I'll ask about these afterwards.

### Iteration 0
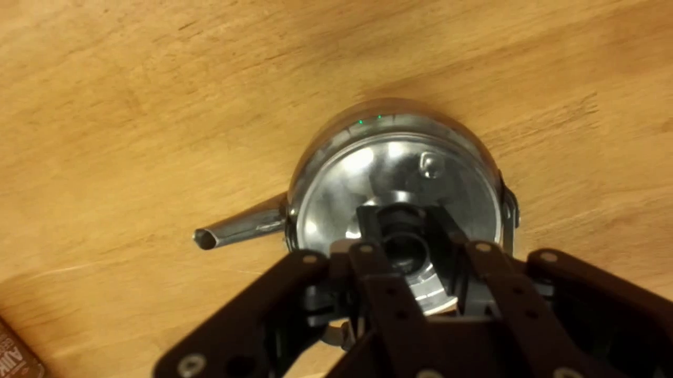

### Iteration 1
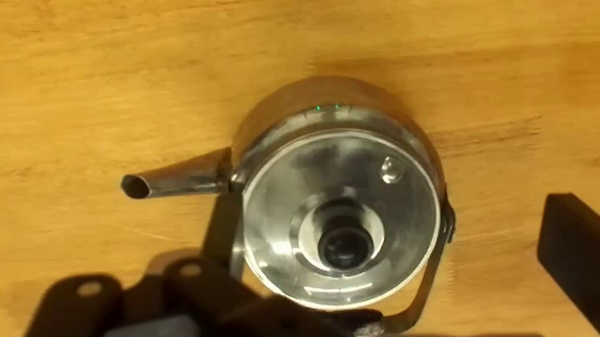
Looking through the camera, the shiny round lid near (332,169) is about 236 mm away.
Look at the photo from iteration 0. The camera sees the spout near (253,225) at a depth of 194 mm.
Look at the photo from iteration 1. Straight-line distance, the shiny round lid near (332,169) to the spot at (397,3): 113 mm.
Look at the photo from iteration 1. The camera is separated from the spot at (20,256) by 351 mm.
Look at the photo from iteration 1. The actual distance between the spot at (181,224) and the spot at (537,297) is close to 241 mm.
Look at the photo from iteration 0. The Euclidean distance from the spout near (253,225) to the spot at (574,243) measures 213 mm.
